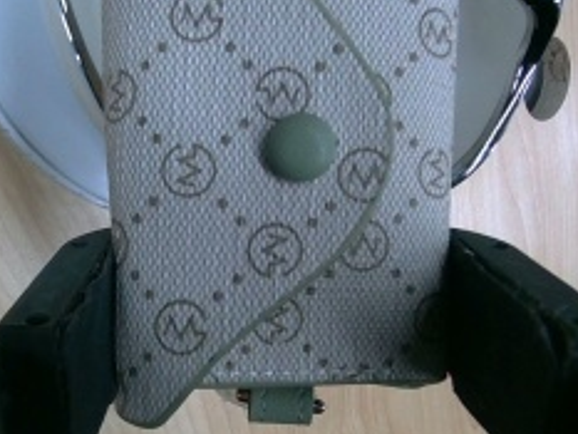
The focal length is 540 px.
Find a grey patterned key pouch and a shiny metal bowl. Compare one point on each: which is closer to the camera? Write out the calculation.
Grey patterned key pouch: at (281, 169), depth: about 8.0 cm
Shiny metal bowl: at (18, 120), depth: about 16.7 cm
Depths: 8.0 < 16.7
Answer: grey patterned key pouch
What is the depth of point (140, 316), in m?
0.083
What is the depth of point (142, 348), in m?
0.084
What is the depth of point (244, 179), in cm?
8.1
